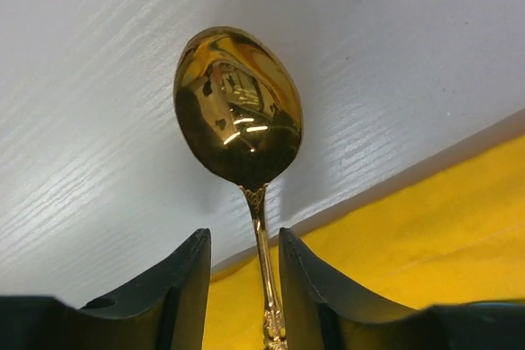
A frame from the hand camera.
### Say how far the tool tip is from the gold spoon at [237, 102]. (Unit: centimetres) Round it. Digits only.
6

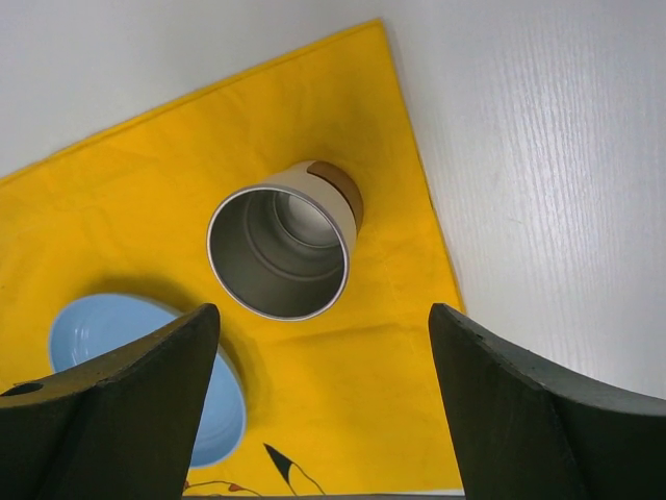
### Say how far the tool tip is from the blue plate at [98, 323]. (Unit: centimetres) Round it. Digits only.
31

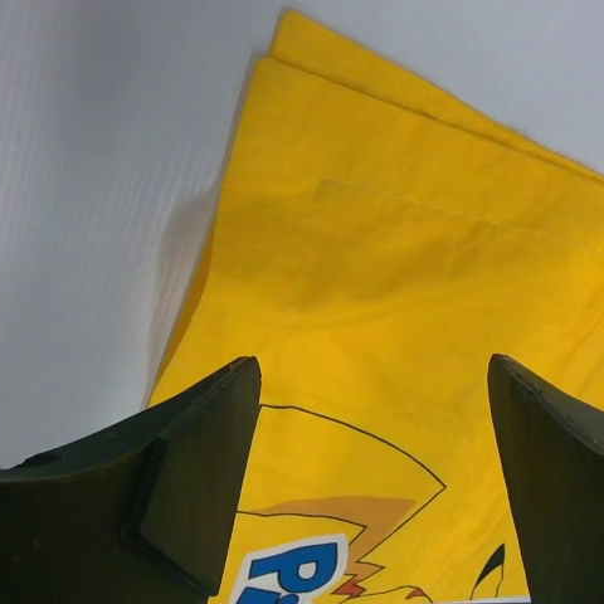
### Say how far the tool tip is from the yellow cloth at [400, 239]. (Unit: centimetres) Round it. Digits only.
14

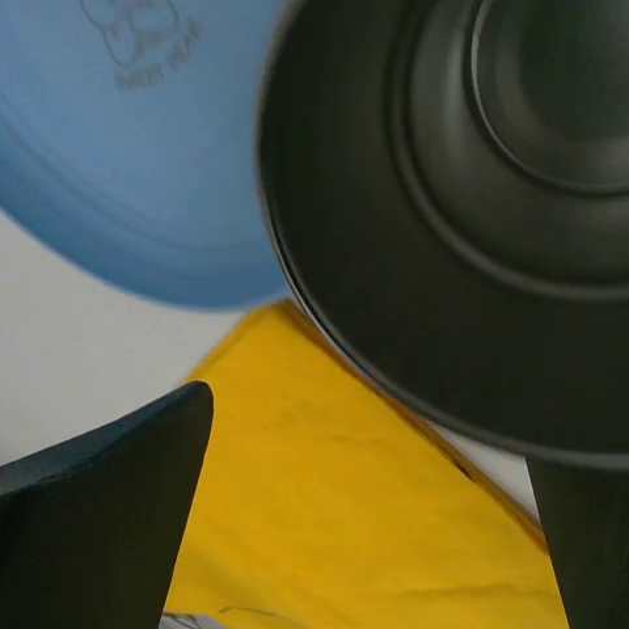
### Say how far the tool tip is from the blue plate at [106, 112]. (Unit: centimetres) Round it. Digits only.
13

